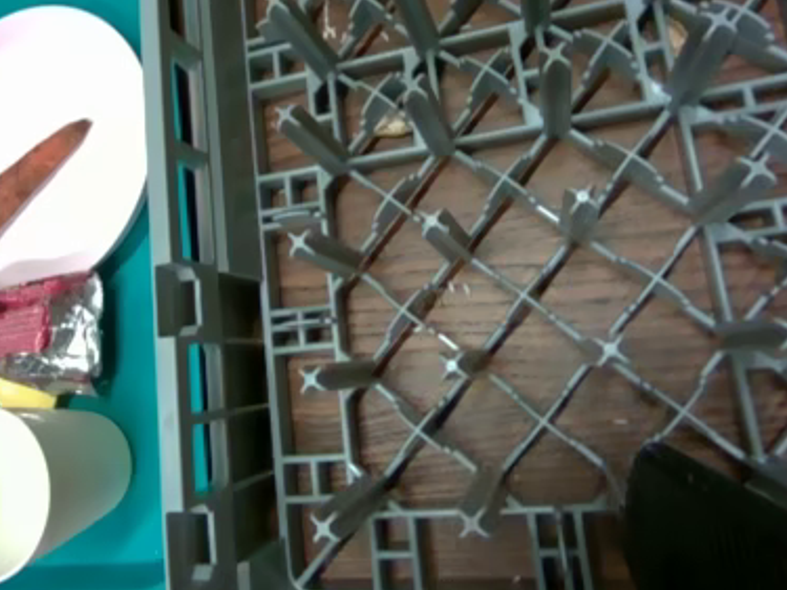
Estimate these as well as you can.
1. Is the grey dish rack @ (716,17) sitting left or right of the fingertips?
right
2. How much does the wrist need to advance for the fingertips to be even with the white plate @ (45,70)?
approximately 36.0 cm
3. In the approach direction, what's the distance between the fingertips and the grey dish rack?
approximately 16.3 cm
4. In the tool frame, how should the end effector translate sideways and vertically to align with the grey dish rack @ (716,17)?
right: 13.9 cm, then up: 4.1 cm
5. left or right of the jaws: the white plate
left
